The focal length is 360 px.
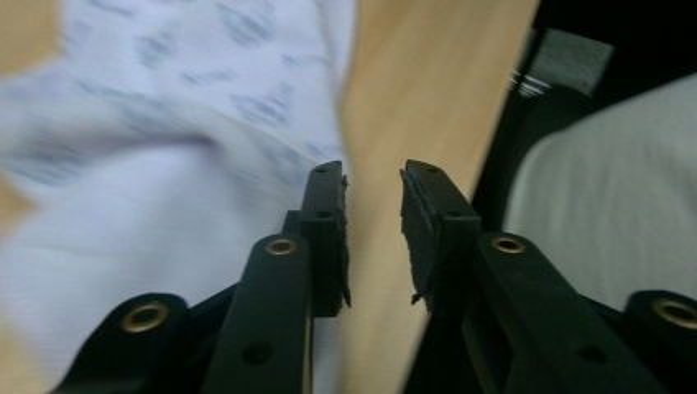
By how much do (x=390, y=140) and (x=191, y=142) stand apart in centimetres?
10.2

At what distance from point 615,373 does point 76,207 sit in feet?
0.630

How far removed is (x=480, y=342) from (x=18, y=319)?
16.5cm

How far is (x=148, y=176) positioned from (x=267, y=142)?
5.8cm

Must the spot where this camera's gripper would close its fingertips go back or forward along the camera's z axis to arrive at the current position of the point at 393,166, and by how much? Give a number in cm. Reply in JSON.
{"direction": "forward", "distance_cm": 7.6}

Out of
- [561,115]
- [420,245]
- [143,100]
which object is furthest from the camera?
[561,115]

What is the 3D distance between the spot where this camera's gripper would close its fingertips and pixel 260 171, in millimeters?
80

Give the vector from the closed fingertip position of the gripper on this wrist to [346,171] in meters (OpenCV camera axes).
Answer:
(-0.011, -0.015, 0.071)

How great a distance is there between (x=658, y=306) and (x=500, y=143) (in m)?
0.218

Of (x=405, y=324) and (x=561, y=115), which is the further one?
(x=561, y=115)

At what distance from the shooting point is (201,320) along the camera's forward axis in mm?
66

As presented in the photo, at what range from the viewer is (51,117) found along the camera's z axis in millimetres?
167

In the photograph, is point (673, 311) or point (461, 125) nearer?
point (673, 311)

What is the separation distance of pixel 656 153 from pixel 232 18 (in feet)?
0.826

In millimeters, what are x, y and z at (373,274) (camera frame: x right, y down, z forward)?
(11, 34, 158)

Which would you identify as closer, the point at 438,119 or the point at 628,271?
the point at 628,271

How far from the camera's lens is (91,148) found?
0.170 metres

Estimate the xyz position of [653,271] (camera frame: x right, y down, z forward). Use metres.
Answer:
(0.132, 0.032, 0.154)

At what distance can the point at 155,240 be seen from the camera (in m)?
0.155

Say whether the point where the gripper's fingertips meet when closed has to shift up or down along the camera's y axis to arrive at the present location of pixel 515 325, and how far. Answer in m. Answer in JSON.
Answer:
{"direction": "down", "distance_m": 0.019}

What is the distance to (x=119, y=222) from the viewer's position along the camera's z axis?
0.513ft

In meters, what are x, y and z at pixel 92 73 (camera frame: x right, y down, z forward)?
(-0.140, -0.068, 0.193)

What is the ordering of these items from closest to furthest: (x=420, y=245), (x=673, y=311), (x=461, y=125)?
(x=673, y=311) → (x=420, y=245) → (x=461, y=125)

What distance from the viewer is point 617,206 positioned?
0.178 metres

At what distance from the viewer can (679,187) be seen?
0.545 feet

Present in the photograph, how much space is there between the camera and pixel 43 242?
0.149 metres

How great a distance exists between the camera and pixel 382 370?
141 millimetres
